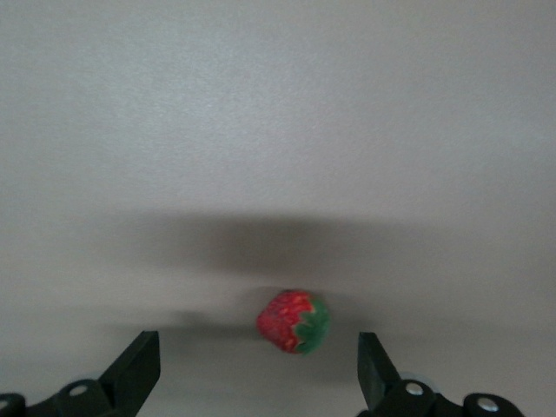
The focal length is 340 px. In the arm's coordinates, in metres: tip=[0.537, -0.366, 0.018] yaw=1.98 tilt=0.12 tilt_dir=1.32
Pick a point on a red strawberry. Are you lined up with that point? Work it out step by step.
Red strawberry: at (294, 321)
Spot straight below the gripper: (258, 321)
Gap right in the picture ≈ 0.018 m
Gap up in the picture ≈ 0.004 m
Picture right, in the arm's axes = (cos(yaw), sin(yaw)) = (cos(1.98), sin(1.98)) = (-0.398, 0.917)
Picture up, in the arm's axes = (-sin(yaw), cos(yaw)) = (-0.917, -0.398)
Move = gap right · picture right + gap up · picture up = 0.018 · (-0.398, 0.917) + 0.004 · (-0.917, -0.398) = (-0.011, 0.015) m
Goal = tip + move = (0.537, -0.366) + (-0.011, 0.015) = (0.526, -0.351) m
Distance to move = √((-0.011)² + 0.015²) = 0.019 m
Lined up (within 0.02 m)? 0.019 < 0.02, so yes
